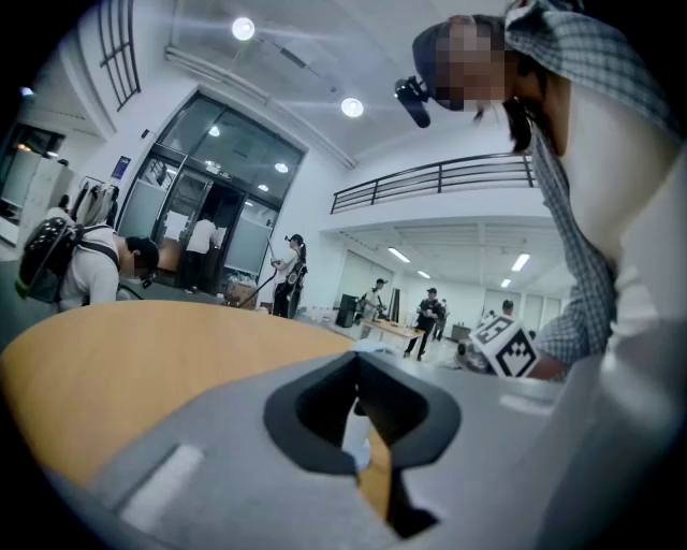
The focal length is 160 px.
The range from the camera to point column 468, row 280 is 3.37 metres.
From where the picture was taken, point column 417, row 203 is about 1.65 metres away.
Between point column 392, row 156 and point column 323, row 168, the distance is 1.27 metres.
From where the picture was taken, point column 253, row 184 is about 2.22 metres away.
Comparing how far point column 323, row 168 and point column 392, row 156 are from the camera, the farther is point column 323, row 168.
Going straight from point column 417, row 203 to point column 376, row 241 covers 1.41 metres.
